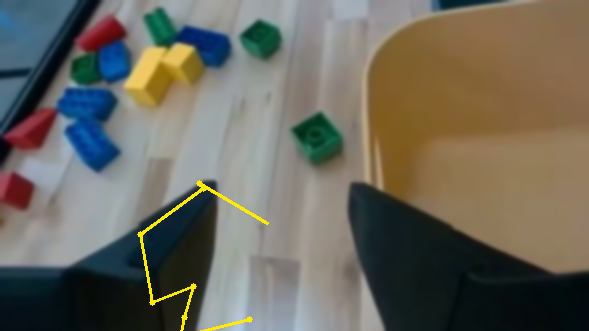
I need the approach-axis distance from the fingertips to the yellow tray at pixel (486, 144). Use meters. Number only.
0.154
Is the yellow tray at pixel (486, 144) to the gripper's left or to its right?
right
